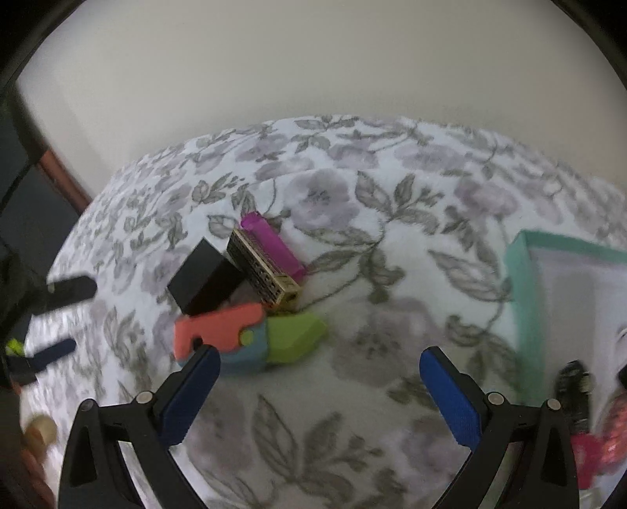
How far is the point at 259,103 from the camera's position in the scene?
320 millimetres

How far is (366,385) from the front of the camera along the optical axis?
12.7cm

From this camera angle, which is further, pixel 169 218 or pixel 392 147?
pixel 169 218

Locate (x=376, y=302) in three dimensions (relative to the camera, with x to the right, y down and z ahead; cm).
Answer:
(3.8, 1.7, 15.1)

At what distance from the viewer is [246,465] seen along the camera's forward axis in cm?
11.1

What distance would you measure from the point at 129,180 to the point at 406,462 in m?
0.64

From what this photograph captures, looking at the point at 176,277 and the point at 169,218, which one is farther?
the point at 169,218

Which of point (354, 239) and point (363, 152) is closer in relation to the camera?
point (354, 239)

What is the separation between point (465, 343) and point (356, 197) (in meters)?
0.14

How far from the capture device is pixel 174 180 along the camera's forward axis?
0.31 meters

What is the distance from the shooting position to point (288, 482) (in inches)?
4.05

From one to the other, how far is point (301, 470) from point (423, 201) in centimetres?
21.5

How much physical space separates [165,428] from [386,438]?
0.363 ft

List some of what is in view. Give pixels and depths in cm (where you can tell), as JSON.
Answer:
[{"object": "teal-rimmed box", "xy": [525, 298]}, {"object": "purple lighter", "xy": [274, 247], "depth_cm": 17.9}, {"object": "black charger block", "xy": [204, 278], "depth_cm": 15.4}, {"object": "gold-and-black patterned lighter", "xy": [263, 266], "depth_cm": 15.5}, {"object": "floral blanket", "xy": [353, 274], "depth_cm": 16.4}]

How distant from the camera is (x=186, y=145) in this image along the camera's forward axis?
381 mm

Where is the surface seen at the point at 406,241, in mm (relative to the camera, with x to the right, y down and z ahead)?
(66, -25, 168)

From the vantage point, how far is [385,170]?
205mm

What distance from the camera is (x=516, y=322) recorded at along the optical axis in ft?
0.39
